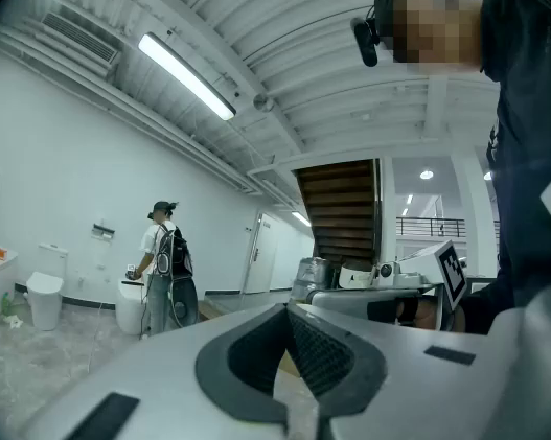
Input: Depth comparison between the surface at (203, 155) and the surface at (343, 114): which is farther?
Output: The surface at (203, 155).
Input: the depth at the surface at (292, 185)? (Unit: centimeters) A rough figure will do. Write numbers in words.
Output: Two hundred ninety-seven centimetres.
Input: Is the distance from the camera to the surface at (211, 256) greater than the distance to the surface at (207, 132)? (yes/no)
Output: Yes.
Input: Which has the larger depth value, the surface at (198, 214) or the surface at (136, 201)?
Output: The surface at (198, 214).
